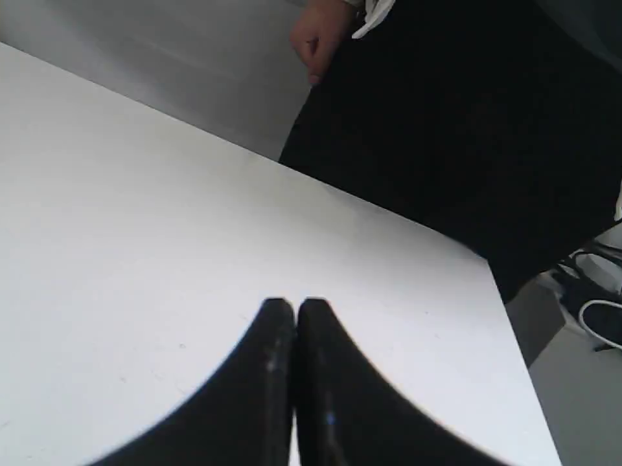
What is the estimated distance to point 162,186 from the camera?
54.4 cm

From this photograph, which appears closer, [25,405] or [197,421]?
[197,421]

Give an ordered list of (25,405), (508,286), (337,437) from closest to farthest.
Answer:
(337,437), (25,405), (508,286)

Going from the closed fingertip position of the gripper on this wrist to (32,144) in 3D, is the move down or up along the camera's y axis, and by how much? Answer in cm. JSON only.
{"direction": "up", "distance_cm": 10.1}

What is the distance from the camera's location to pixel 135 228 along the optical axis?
47.2cm

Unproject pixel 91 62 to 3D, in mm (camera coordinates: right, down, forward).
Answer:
(-358, -279, 945)

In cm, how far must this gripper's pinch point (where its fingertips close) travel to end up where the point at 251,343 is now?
2.8

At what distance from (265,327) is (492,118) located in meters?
0.58

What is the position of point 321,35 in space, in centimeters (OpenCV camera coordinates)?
(1.2, -22.5, 66.4)

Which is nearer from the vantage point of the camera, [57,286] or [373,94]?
[57,286]

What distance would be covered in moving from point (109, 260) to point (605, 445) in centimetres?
100.7

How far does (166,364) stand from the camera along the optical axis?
36.7 cm

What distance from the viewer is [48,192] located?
0.47m

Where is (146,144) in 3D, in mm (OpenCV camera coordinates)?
(-169, -92, 601)

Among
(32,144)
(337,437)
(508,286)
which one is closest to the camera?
(337,437)

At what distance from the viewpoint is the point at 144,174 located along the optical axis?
1.798ft

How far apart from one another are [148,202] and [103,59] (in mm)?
540

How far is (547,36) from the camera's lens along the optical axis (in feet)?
1.90

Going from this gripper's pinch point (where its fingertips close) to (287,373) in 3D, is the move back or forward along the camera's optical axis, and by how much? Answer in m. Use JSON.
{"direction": "back", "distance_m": 0.031}

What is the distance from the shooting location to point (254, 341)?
0.317 feet

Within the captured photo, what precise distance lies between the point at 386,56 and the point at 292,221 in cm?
22.1

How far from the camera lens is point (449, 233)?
70.2 cm

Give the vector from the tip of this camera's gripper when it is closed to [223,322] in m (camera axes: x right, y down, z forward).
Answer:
(-0.059, 0.041, 0.299)

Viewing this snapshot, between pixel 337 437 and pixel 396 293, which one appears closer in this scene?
pixel 337 437

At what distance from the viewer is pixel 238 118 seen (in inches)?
39.10

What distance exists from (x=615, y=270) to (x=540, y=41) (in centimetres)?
73.7

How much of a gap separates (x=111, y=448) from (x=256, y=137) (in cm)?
75.0
